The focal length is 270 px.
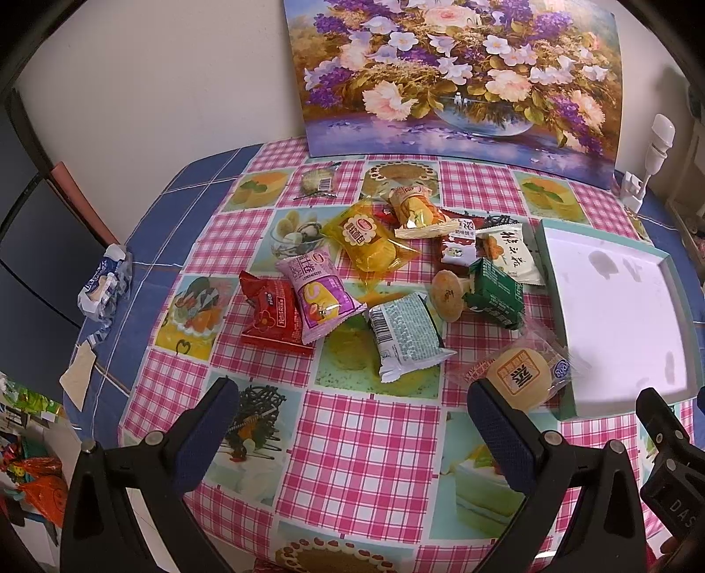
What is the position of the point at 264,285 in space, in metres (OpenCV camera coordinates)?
(-0.081, -0.016, 0.243)

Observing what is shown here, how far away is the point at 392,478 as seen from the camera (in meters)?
0.187

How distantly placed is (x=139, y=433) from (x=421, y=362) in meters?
0.345

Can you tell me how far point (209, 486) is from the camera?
195mm

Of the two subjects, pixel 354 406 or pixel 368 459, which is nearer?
pixel 368 459

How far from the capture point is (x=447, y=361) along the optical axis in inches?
9.16

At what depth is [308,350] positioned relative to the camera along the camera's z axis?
0.860ft

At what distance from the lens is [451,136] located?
364 mm

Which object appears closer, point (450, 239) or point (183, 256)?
point (450, 239)

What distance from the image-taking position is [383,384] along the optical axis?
234mm

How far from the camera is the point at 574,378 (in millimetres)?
193

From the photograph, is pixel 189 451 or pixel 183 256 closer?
pixel 189 451

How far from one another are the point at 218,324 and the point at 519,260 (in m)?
0.354

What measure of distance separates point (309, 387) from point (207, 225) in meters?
0.344

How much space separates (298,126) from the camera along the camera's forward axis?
1.651ft

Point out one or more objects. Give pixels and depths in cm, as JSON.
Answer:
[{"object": "checked tablecloth", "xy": [361, 440], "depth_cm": 21.0}]

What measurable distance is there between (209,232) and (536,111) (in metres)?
0.584

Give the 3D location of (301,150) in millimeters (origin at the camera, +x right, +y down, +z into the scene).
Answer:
(-102, -308, 482)
